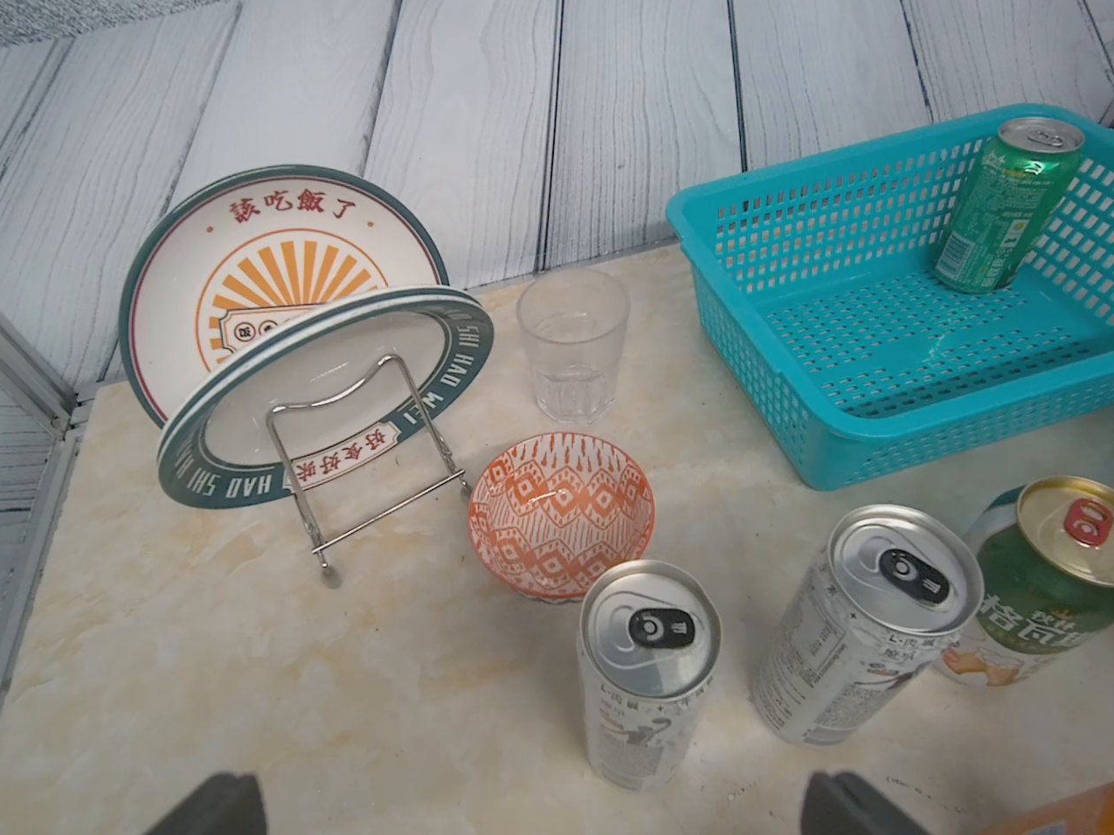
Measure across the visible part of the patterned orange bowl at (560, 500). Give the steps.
Physical size ≈ 11.3 cm
Edges: (485, 565), (633, 461)
Size in pixels = √((633 − 485)² + (565 − 461)²) = 181 px
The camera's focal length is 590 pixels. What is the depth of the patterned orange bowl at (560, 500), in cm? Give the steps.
Depth = focal length × physical size ÷ size in pixels = 590 × 11.3 ÷ 181 = 36.8 cm
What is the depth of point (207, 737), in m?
0.35
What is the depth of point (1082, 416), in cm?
42.2
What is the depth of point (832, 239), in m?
0.51
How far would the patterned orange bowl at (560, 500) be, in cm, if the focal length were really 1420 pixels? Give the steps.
Depth = focal length × physical size ÷ size in pixels = 1420 × 11.3 ÷ 181 = 88.7 cm
